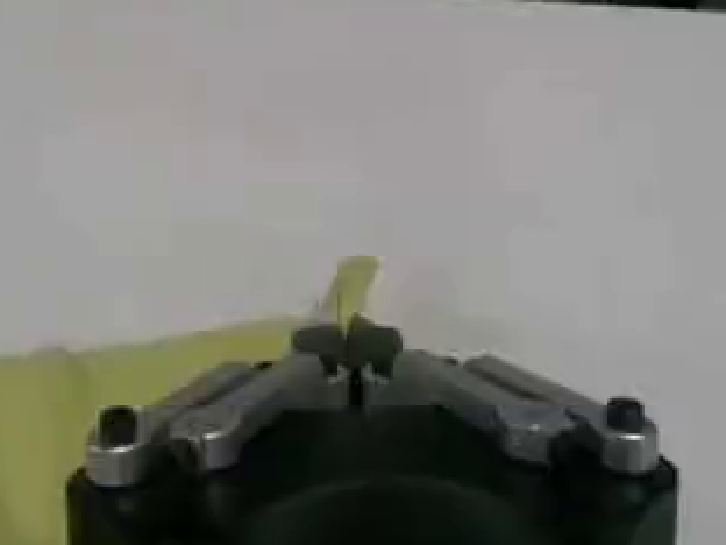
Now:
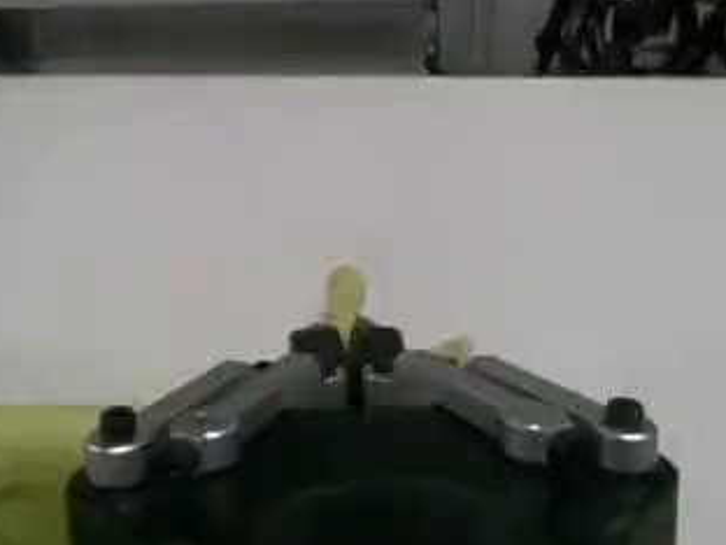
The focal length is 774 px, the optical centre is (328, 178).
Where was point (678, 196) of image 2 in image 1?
out of view
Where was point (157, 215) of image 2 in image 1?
[34, 270]
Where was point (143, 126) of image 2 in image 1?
[25, 72]
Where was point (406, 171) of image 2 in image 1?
[472, 192]
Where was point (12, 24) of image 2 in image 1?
out of view
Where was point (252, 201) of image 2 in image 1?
[204, 247]
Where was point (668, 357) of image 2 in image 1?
out of view
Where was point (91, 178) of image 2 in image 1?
out of view
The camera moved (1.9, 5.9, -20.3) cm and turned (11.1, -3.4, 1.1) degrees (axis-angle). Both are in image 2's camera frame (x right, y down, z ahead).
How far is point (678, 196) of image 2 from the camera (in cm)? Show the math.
Same point in image 1: out of view, so can't triangulate
Depth by eye ≈ 40.8 cm
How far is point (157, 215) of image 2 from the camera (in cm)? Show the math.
Same point in image 1: (34, 270)
Lens distortion: small
With the camera's turn undone = (34, 270) rotated by (-11.1, 3.4, -1.1) degrees = (77, 429)
Disparity in y = 429 − 215 = 214 px
Pixels from centre = 429 − 178 = 251 px
Depth = (focal length × move down − pixels from centre × move ahead) / disparity = (774 × 5.9 − 251 × (-20.3)) / 214 = (4566.6 − (-5095.3)) / 214 = 9661.9 / 214 = 45.1 cm
